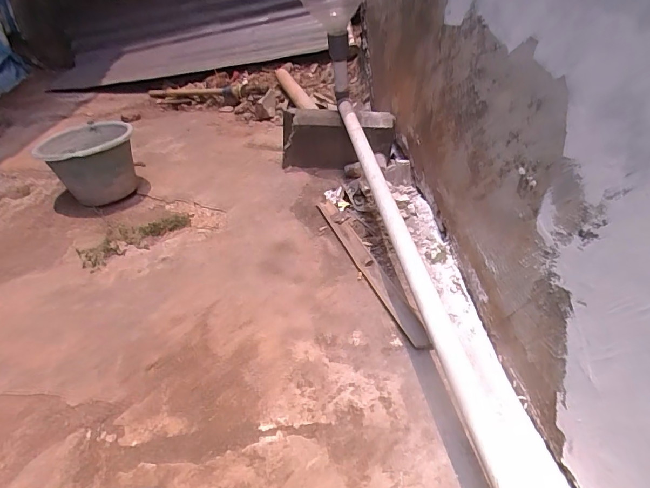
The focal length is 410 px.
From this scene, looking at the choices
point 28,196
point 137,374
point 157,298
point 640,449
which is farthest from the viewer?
point 28,196

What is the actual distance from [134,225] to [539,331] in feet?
3.393

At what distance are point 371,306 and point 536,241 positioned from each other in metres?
0.399

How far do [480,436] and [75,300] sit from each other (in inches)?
34.73

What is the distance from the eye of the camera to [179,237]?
113.4 cm

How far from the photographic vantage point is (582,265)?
60.9cm

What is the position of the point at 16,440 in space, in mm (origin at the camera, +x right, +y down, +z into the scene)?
(-522, 332, 696)

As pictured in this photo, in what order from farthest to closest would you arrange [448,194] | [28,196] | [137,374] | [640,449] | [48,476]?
1. [28,196]
2. [448,194]
3. [137,374]
4. [48,476]
5. [640,449]

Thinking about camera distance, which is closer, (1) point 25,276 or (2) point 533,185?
(2) point 533,185

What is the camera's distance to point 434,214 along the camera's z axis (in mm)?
1188

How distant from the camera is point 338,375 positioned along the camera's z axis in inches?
32.56

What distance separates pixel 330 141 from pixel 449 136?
458 millimetres

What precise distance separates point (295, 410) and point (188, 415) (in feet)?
0.633

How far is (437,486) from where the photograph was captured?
664 mm

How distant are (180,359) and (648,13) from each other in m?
0.915

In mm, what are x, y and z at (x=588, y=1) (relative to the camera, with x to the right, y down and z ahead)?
(372, -343, 582)

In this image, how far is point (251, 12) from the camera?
175.5cm

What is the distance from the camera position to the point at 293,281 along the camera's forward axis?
3.377 feet

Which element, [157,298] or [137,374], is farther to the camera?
[157,298]

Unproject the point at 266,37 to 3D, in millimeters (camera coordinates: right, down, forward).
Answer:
(-280, -989, 1970)

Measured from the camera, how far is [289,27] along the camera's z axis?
2.013 meters

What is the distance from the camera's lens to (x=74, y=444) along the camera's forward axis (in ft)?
2.270

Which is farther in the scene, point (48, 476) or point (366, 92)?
point (366, 92)
